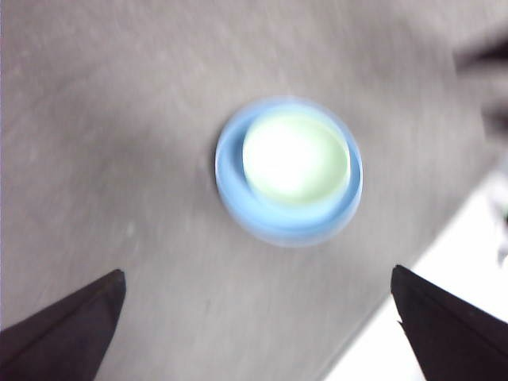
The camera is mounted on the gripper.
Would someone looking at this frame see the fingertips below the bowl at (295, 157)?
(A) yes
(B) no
(A)
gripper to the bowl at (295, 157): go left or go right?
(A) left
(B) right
(B)
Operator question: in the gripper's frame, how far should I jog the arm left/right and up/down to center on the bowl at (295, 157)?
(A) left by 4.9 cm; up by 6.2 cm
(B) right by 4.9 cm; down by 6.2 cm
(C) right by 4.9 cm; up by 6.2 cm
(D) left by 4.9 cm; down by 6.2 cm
(B)
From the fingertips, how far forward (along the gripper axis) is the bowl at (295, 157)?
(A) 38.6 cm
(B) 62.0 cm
(A)
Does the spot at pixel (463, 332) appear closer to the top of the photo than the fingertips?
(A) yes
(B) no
(B)
